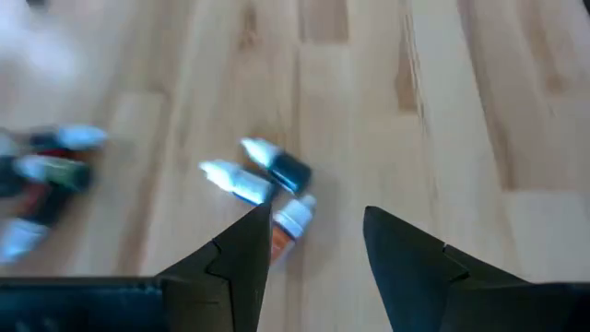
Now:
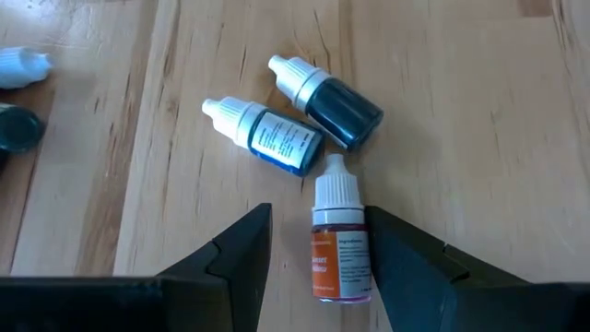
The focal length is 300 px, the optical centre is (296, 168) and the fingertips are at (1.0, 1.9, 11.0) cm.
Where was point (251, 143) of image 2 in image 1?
[231, 188]
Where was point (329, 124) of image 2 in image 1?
[281, 178]
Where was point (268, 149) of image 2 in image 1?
[242, 192]
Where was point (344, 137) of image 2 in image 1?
[290, 186]
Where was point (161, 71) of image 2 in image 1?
[178, 142]
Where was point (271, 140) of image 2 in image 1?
[244, 187]
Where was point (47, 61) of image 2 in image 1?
[104, 134]
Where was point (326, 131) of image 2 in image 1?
[279, 183]
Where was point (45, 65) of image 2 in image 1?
[102, 136]
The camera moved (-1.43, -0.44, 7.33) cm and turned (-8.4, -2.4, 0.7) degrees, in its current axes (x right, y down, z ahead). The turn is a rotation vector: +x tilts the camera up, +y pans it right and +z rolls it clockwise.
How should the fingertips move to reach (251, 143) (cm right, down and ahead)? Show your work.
Match in image 1: (231, 188)
Lens distortion: small
Corrected for the turn = (231, 188) rotated by (8.4, 2.4, -0.7) degrees = (244, 145)
Shift in x = 244 − 251 = -7 px, too small to triangulate
Estimated depth ≈ 10.6 cm
Right of the camera = (x − centre x) × depth ÷ focal length = (251 − 296) × 10.6 ÷ 300 = -1.6 cm
Down from the camera = (y − centre y) × depth ÷ focal length = (143 − 168) × 10.6 ÷ 300 = -0.9 cm
From the fingertips = (right, down, depth) − fingertips = (-1.6, -0.9, 10.6) − (1.0, 1.9, 11.0) = (-2.6, -2.8, -0.4) cm
Between the fingers? no
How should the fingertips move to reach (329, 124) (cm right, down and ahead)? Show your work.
Match in image 1: (281, 178)
Lens distortion: small
Corrected for the turn = (281, 178) rotated by (8.4, 2.4, -0.7) degrees = (293, 134)
Shift in x = 293 − 329 = -36 px
Pixels from centre = 293 − 296 = -3 px
Depth = (focal length × move right − pixels from centre × move ahead) ÷ shift = (300 × (-1.43) − (-3) × 7.33) ÷ (-36) = (-429 − (-21.99)) ÷ (-36) = -407.01 ÷ (-36) = 11.3 cm
Right of the camera = (x − centre x) × depth ÷ focal length = (329 − 296) × 11.3 ÷ 300 = 1.2 cm
Down from the camera = (y − centre y) × depth ÷ focal length = (124 − 168) × 11.3 ÷ 300 = -1.7 cm
From the fingertips = (right, down, depth) − fingertips = (1.2, -1.7, 11.3) − (1.0, 1.9, 11.0) = (0.2, -3.6, 0.3) cm
Between the fingers? no
